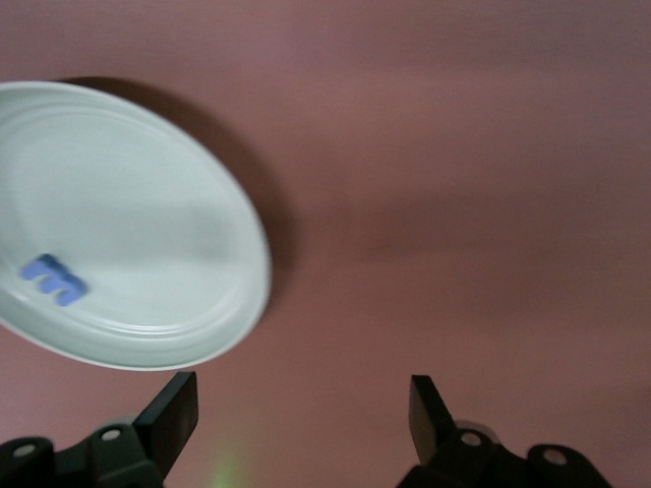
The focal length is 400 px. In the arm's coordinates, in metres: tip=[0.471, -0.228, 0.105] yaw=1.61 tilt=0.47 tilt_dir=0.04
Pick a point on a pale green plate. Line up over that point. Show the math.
Pale green plate: at (122, 223)
Spot straight below the gripper: (312, 251)
Error right in the image ≈ -0.117 m
Error up in the image ≈ 0.026 m
Image right, in the arm's axes = (cos(yaw), sin(yaw)) = (cos(1.61), sin(1.61)) = (-0.039, 0.999)
Image up, in the arm's axes = (-sin(yaw), cos(yaw)) = (-0.999, -0.039)
Move = error right × image right + error up × image up = -0.117 × (-0.039, 0.999) + 0.026 × (-0.999, -0.039) = (-0.021, -0.118) m
New position = tip + move = (0.471, -0.228) + (-0.021, -0.118) = (0.450, -0.346) m
Length of the move = √((-0.021)² + (-0.118)²) = 0.120 m
Already lined up (within 0.02 m)? 0.120 ≥ 0.02, so no
